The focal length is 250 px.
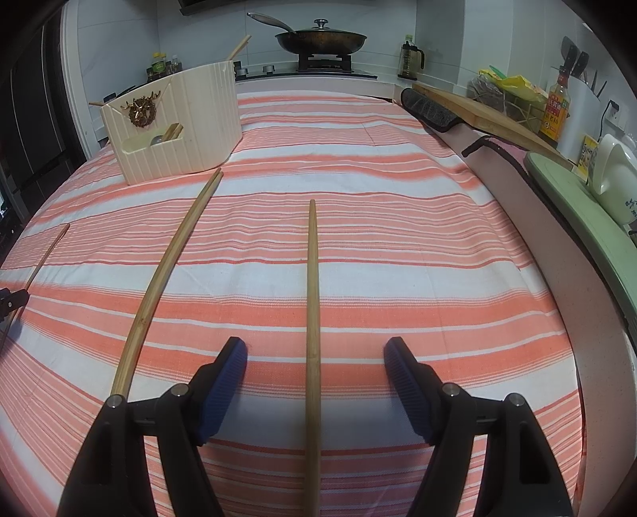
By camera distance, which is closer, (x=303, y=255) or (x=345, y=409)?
(x=345, y=409)

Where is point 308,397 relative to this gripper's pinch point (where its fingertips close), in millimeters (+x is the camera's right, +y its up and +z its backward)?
(-4, -20, 26)

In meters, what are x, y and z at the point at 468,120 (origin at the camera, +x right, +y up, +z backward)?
(0.188, 0.189, -0.210)

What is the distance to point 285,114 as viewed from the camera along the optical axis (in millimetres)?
372

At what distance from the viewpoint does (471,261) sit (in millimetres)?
150

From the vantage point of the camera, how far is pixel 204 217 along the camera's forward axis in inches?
7.34

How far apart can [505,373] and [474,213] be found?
139 millimetres

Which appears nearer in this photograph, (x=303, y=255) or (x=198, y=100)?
(x=303, y=255)

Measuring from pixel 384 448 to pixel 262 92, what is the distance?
0.70 m

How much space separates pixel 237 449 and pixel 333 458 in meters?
0.04

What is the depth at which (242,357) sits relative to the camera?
10.7 centimetres

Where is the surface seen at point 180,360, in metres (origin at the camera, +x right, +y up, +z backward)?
(-0.072, -0.046, -0.113)

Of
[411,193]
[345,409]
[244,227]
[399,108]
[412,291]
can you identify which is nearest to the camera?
[345,409]

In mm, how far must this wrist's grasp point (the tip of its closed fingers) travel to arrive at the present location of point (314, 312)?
16

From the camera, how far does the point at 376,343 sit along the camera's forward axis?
12.0cm

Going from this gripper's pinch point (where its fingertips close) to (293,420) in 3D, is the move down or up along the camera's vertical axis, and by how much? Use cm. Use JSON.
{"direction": "down", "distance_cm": 2.9}

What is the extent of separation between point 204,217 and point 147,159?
14.4cm

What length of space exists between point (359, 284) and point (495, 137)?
0.25 meters

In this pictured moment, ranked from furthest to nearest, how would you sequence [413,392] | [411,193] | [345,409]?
[411,193]
[345,409]
[413,392]

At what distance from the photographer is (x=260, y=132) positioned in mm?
310

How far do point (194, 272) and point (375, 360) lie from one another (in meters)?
0.12

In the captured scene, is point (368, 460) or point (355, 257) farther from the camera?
point (355, 257)

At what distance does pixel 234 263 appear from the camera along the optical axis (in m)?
0.15

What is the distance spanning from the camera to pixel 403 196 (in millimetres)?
198

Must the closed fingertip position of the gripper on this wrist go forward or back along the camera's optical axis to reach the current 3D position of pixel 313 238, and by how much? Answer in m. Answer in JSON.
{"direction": "forward", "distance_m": 0.038}

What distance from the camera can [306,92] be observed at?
0.50 m

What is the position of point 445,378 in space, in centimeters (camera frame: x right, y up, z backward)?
(6.7, -5.3, -10.5)
